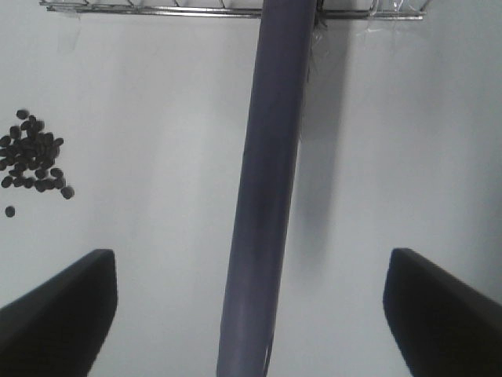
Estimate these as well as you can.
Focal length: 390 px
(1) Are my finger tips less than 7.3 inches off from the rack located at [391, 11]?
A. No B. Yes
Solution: A
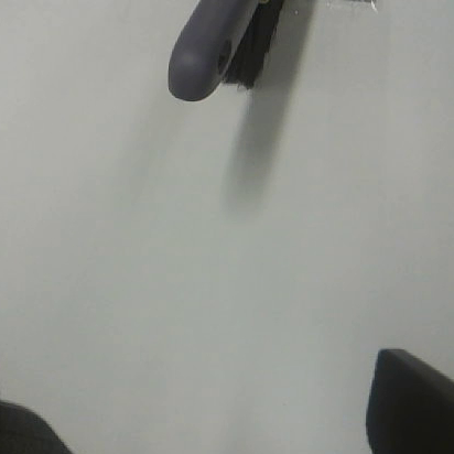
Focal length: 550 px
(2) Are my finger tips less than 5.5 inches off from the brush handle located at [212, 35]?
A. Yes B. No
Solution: B
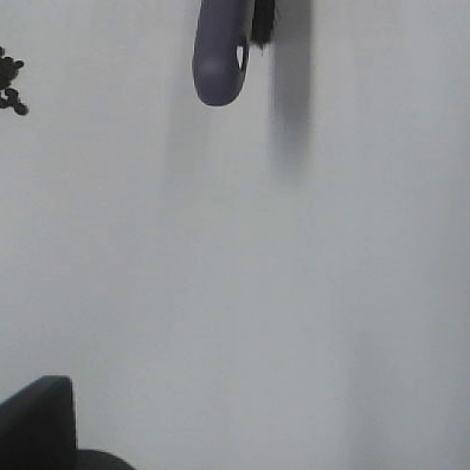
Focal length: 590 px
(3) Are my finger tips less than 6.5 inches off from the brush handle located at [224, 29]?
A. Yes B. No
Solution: B
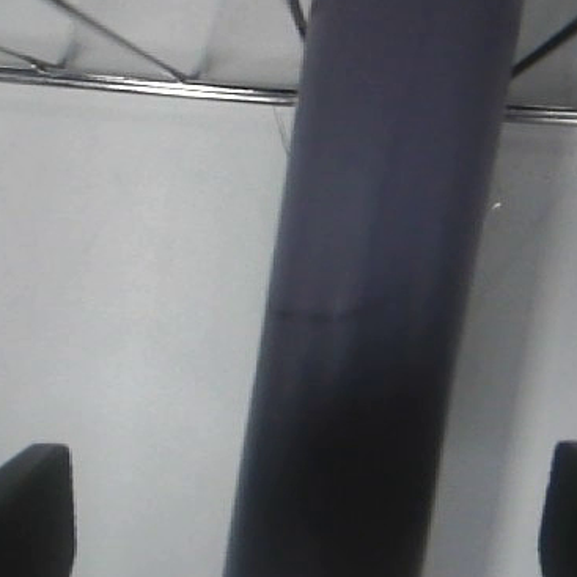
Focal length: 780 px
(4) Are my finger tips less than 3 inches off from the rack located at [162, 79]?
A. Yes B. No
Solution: B
